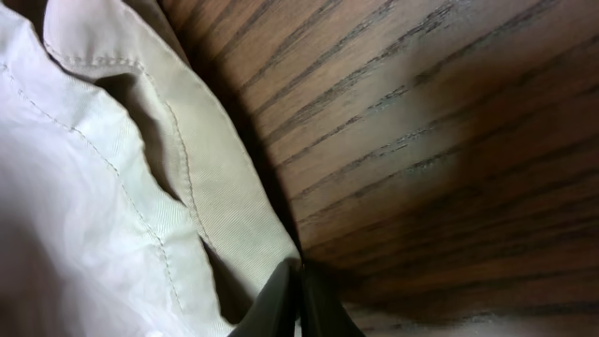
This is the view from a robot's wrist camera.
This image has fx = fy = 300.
What is the true 3D distance from the trousers at (196, 187) to the spot at (178, 259)? A rough figure will do.
Answer:
4 cm
Of the two, the spot at (106, 284) and the trousers at (196, 187), which is closest to the camera?
Answer:
the trousers at (196, 187)
i need the depth for the spot at (427, 273)
A rough figure will do.
Answer:
8 cm
Roughly how much farther back than the spot at (539, 60) is the spot at (89, 39)? A rough figure will do.
Answer:
6 cm
does the spot at (39, 313) exceed 46 cm in distance from the camera
Answer:
nope
